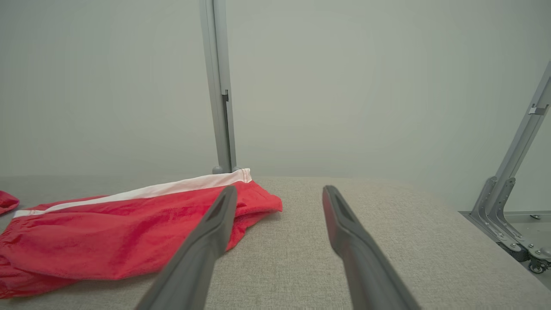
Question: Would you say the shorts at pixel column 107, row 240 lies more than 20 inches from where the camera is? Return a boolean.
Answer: false

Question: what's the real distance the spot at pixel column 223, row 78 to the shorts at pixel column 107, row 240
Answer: 22.0 inches

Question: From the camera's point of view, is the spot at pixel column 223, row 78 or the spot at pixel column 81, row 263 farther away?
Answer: the spot at pixel column 223, row 78

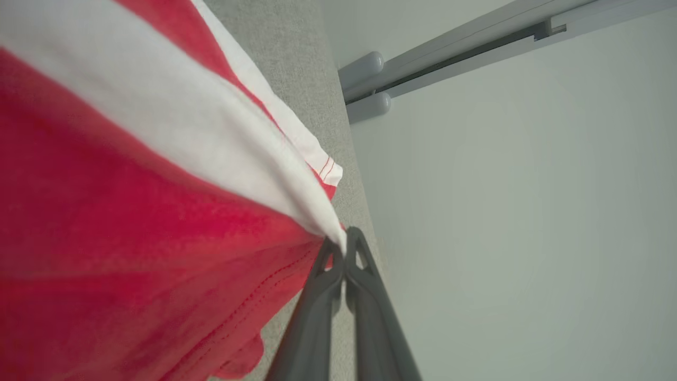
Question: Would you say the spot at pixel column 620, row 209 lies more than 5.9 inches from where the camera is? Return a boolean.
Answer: true

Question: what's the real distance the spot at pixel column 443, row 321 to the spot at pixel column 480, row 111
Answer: 16.8 inches

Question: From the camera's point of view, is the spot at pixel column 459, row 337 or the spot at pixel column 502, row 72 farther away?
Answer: the spot at pixel column 459, row 337

